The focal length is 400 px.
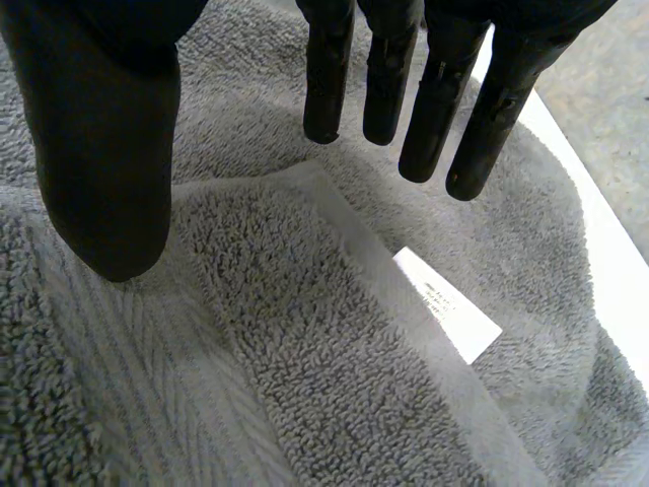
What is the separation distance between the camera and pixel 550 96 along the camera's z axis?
618mm

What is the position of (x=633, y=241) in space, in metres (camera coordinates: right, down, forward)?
(0.392, 0.002, 0.496)

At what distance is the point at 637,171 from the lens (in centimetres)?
50.6

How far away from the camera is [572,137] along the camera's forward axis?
0.579m

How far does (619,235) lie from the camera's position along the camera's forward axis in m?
0.483

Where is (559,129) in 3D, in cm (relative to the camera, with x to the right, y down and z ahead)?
(35.8, -16.6, 59.5)

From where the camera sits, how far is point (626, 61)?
53.9cm

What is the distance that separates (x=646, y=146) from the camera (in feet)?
1.648

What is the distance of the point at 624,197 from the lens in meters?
0.513

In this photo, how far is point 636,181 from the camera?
1.659 ft

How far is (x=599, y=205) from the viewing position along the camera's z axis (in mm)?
508
